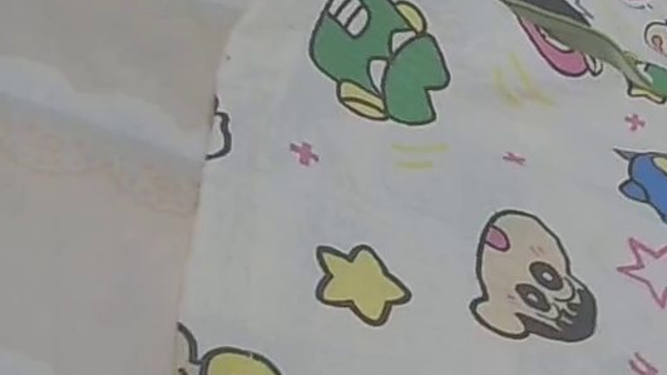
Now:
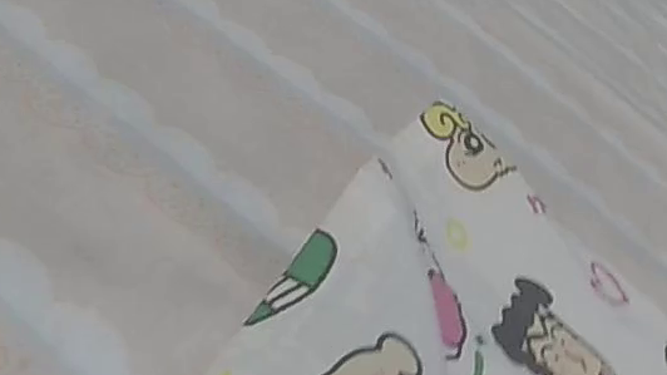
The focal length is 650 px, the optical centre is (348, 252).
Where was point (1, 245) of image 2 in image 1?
out of view
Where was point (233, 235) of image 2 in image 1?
out of view
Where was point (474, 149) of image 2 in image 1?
out of view
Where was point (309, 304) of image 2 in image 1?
out of view
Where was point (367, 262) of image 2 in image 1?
out of view
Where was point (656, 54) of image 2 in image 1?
out of view
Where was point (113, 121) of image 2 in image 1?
out of view
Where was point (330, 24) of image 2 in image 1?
out of view
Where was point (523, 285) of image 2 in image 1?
out of view
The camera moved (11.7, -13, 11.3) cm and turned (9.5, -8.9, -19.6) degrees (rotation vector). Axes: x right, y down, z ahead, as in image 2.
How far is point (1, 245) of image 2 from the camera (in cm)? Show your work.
In image 1: out of view, so can't triangulate
Depth: about 17.1 cm
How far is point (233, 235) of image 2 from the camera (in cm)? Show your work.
In image 1: out of view, so can't triangulate
Depth: about 21.0 cm
